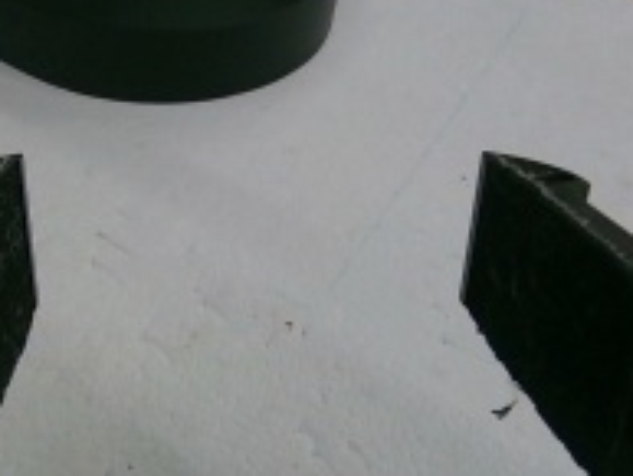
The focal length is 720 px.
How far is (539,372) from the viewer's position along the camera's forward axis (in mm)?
98

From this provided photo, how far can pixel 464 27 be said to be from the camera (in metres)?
0.32

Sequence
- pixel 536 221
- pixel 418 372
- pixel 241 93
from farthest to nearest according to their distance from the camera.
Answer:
pixel 241 93 → pixel 418 372 → pixel 536 221

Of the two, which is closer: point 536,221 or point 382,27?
point 536,221

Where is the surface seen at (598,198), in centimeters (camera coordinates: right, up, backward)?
(9.0, 1.3, -25.2)

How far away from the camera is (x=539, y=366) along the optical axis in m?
0.10

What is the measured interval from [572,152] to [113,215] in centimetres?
16.1

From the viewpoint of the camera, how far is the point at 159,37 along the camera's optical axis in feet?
0.76

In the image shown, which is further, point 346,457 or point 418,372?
point 418,372

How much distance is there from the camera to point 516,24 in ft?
1.07

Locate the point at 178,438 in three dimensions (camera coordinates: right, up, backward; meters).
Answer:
(-0.032, -0.047, -0.164)

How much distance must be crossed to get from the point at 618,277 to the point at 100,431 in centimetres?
12.0

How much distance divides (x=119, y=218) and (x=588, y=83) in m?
0.20

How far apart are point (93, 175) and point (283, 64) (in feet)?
0.28

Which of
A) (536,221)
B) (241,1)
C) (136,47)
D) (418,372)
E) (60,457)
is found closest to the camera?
(536,221)

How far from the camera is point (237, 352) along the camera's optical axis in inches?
7.21

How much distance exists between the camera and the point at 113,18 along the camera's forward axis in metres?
0.28

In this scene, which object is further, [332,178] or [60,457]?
[332,178]

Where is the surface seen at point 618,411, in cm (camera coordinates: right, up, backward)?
(3.2, -1.9, -8.3)

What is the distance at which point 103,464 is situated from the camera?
155mm

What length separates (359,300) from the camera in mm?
203

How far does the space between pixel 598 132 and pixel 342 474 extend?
17.3 centimetres

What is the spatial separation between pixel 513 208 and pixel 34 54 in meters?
0.20
